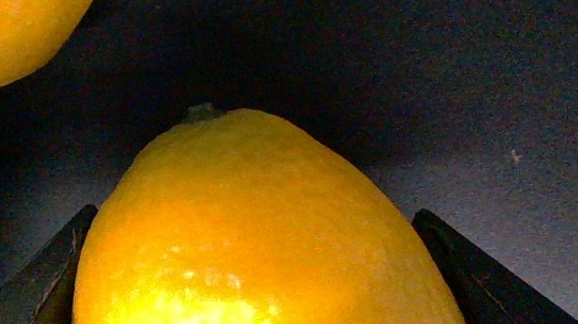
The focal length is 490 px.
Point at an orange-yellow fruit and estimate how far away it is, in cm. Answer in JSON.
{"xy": [250, 273], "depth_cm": 6.3}
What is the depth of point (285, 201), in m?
0.07
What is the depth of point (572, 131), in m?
0.12
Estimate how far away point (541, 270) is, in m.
0.12
